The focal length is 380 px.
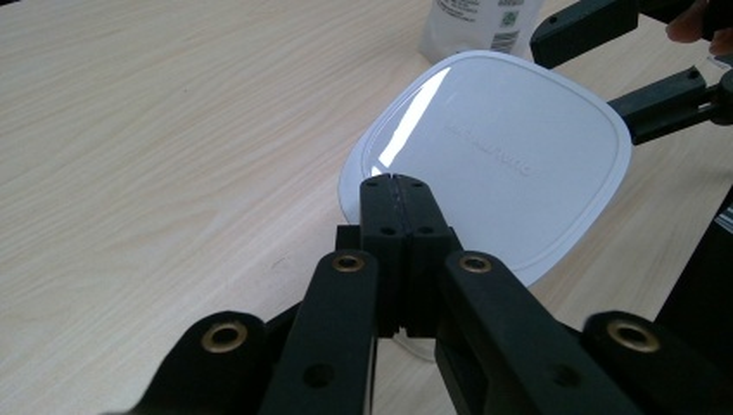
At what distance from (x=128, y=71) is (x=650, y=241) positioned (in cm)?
43.5

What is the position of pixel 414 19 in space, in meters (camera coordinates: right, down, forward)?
(0.050, -0.200, 0.398)

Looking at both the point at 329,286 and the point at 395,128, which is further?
the point at 395,128

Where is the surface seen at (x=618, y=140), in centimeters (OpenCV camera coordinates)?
(8.6, -2.3, 12.8)

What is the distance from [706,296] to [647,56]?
0.885 ft

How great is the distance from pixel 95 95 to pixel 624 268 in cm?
41.9

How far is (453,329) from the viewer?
0.249 feet

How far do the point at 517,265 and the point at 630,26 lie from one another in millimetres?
119

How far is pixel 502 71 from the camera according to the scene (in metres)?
0.144

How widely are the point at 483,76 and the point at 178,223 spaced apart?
0.204 metres

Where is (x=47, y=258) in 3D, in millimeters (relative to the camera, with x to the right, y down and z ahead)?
(-194, 31, 226)

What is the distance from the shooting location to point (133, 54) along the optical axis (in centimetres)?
34.2

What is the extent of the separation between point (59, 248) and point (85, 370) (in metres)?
0.084

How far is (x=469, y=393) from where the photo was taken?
0.068 m

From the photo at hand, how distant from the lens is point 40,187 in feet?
0.835

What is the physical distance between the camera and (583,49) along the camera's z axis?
15.9 cm

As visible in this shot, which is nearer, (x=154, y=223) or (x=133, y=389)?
(x=133, y=389)

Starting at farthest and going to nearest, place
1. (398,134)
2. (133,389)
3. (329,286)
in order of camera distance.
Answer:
(133,389) > (398,134) > (329,286)

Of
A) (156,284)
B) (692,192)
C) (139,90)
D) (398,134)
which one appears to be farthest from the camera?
(139,90)

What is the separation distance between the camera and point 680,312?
0.228m

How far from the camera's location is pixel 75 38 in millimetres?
351

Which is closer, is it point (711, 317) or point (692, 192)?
point (711, 317)

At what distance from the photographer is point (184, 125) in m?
0.294
